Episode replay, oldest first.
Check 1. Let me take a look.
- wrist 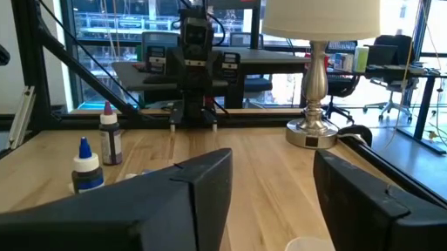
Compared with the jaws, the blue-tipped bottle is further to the left in the image.
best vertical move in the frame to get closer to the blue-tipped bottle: down
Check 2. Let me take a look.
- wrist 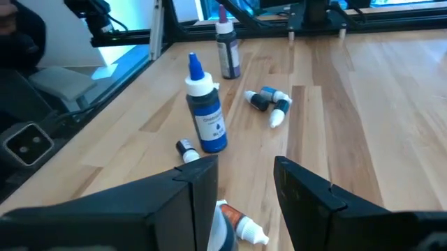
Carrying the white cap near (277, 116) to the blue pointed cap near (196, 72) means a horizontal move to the left in the frame.
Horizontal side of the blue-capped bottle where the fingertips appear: right
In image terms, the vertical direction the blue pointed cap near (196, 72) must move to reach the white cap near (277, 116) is down.
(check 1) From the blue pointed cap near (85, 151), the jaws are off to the right as seen in the photo.
